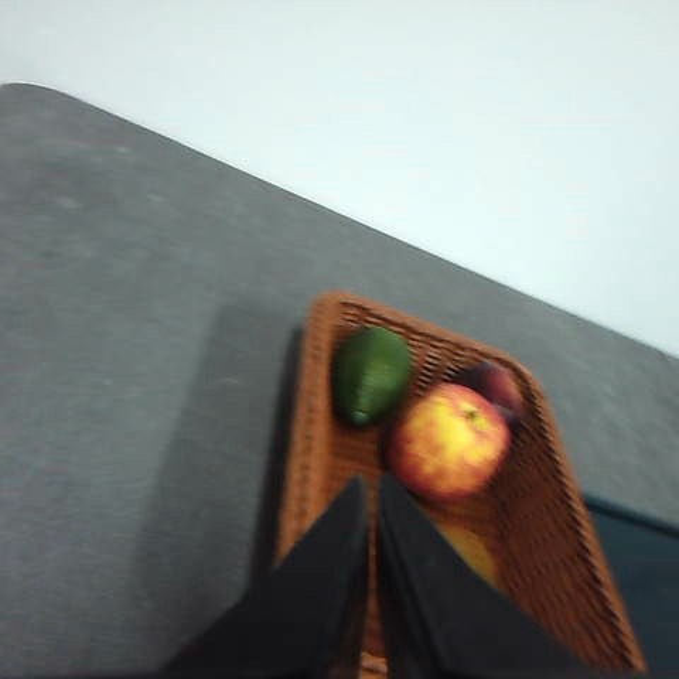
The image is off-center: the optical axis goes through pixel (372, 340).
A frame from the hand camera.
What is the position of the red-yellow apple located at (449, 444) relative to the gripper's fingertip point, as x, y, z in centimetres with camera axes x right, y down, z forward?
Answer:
[4.4, 3.3, 26.0]
